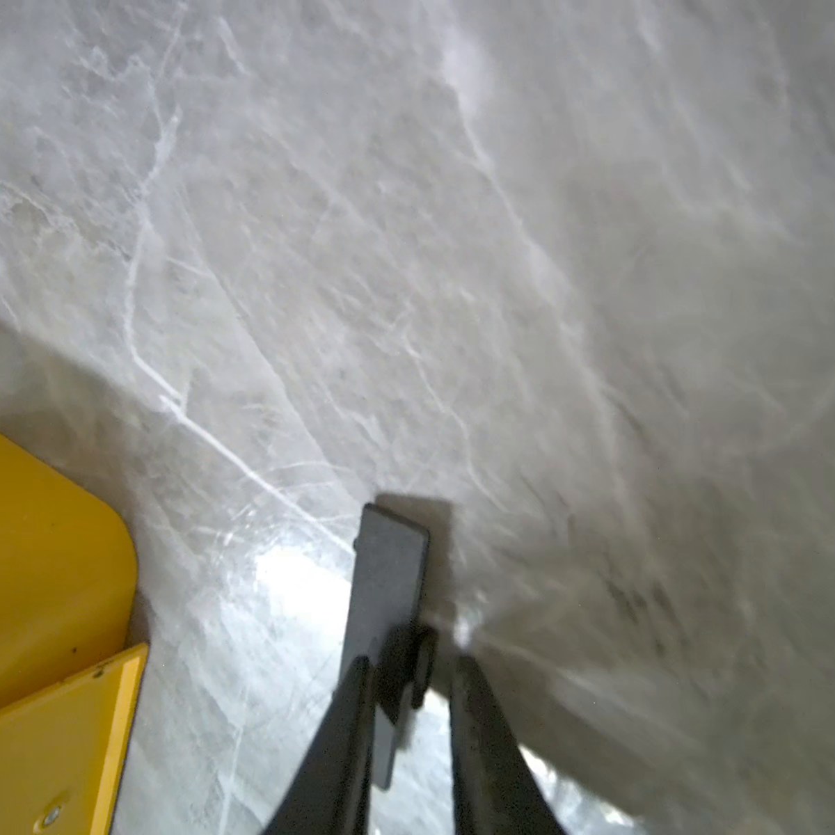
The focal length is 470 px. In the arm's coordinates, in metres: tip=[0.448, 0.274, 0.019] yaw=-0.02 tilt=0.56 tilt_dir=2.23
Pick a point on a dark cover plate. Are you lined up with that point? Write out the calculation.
Dark cover plate: pixel (389, 571)
Spot straight below the gripper: (412, 681)
Error right in the image ≈ -0.006 m
Error up in the image ≈ 0.020 m
Image right, in the arm's axes = (cos(yaw), sin(yaw)) = (cos(-0.02), sin(-0.02)) = (1.000, -0.020)
Image up, in the arm's axes = (-sin(yaw), cos(yaw)) = (0.020, 1.000)
Move = error right × image right + error up × image up = -0.006 × (1.000, -0.020) + 0.020 × (0.020, 1.000) = (-0.006, 0.020) m
New position = tip + move = (0.448, 0.274) + (-0.006, 0.020) = (0.442, 0.294) m
Distance to move = √((-0.006)² + 0.020²) = 0.021 m
Lined up (within 0.02 m)? 0.021 ≥ 0.02, so no
